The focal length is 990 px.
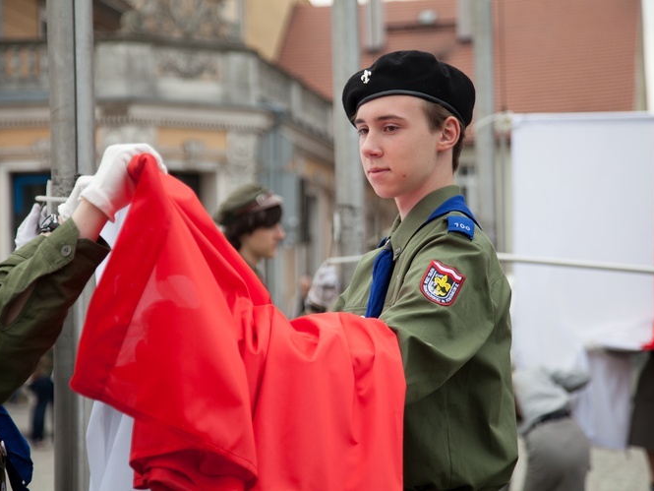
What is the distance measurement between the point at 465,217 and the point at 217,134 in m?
14.9

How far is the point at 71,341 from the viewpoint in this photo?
9.87 feet

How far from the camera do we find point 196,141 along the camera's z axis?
54.7ft

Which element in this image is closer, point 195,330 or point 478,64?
point 195,330

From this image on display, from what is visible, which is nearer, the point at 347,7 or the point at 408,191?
the point at 408,191

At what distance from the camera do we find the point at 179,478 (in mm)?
1802

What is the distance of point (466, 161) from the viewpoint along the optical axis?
84.5 feet

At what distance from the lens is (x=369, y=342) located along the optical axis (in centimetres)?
196

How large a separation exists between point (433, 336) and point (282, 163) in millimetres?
8272

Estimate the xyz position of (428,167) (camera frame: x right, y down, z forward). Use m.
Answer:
(0.24, -0.18, 2.30)

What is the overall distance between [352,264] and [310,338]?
3687mm

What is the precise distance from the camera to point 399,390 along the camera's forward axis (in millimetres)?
1937

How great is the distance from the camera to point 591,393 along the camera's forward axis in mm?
5574

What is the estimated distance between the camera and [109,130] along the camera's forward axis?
1589 centimetres

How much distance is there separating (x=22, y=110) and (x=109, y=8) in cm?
508

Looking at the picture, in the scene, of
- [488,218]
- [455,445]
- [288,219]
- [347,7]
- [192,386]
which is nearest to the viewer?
[192,386]

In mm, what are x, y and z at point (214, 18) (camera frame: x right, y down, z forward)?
(-1992, -4038, 17652)

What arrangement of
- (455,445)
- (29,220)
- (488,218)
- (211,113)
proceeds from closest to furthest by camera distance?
(455,445), (29,220), (488,218), (211,113)

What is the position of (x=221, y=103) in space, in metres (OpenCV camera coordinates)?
(-1.77, -2.38, 16.71)

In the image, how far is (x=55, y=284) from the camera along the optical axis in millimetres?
1961

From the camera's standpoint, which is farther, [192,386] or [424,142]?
[424,142]

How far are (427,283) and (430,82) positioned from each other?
49 cm

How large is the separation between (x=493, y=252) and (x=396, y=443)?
1.78 feet
